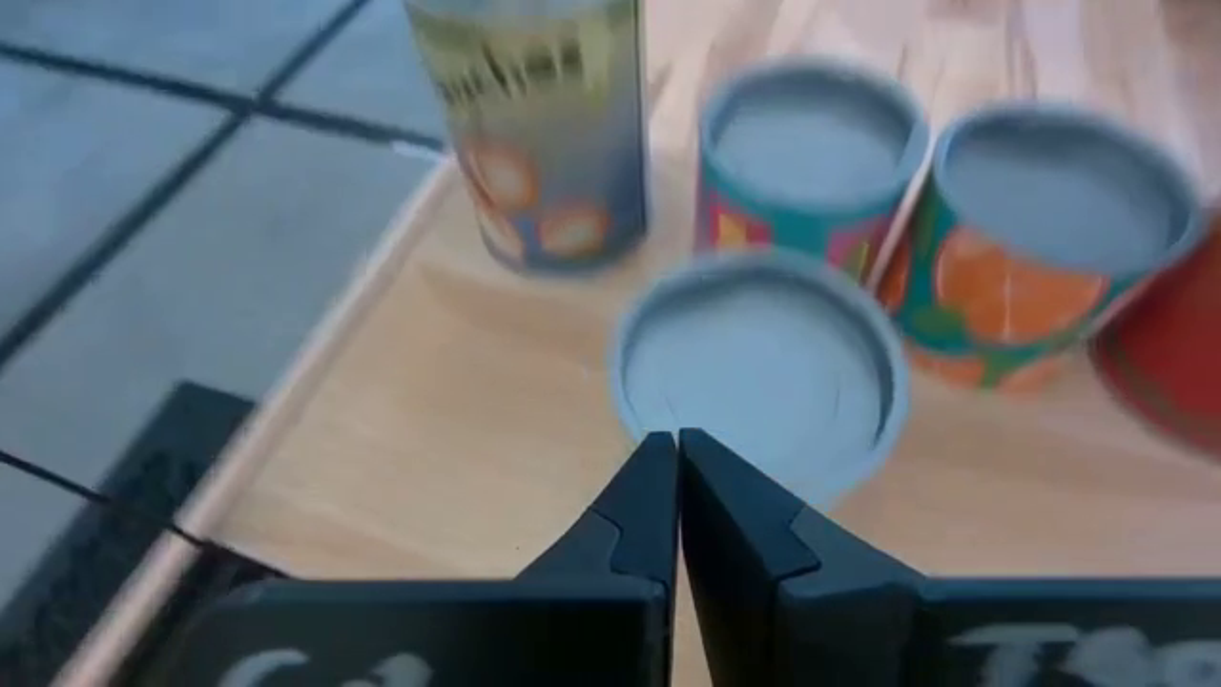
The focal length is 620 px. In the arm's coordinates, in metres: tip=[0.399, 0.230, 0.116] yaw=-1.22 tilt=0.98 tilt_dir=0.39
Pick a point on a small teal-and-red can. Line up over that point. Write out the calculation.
Small teal-and-red can: at (811, 124)
Spot straight below the gripper: (670, 575)
Gap right in the image ~ 0.048 m
Gap up in the image ~ 0.113 m
Image right, in the arm's axes = (cos(yaw), sin(yaw)) = (cos(-1.22), sin(-1.22)) = (0.344, -0.939)
Image up, in the arm's axes = (-sin(yaw), cos(yaw)) = (0.939, 0.344)
Move = gap right * image right + gap up * image up = 0.048 * (0.344, -0.939) + 0.113 * (0.939, 0.344) = (0.123, -0.006) m
New position = tip + move = (0.399, 0.230) + (0.123, -0.006) = (0.522, 0.224) m
Distance to move = sqrt(0.123**2 + (-0.006)**2) = 0.123 m
Lined up before moving (within 0.02 m)? 0.123 >= 0.02, so no
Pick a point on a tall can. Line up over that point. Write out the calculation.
Tall can: at (531, 60)
Spot straight below the gripper: (670, 575)
Gap right in the image ~ -0.030 m
Gap up in the image ~ 0.096 m
Image right, in the arm's axes = (cos(yaw), sin(yaw)) = (cos(-1.22), sin(-1.22)) = (0.344, -0.939)
Image up, in the arm's axes = (-sin(yaw), cos(yaw)) = (0.939, 0.344)
Move = gap right * image right + gap up * image up = -0.030 * (0.344, -0.939) + 0.096 * (0.939, 0.344) = (0.080, 0.061) m
New position = tip + move = (0.399, 0.230) + (0.080, 0.061) = (0.479, 0.291) m
Distance to move = sqrt(0.080**2 + 0.061**2) = 0.101 m
Lined up before moving (within 0.02 m)? 0.101 >= 0.02, so no
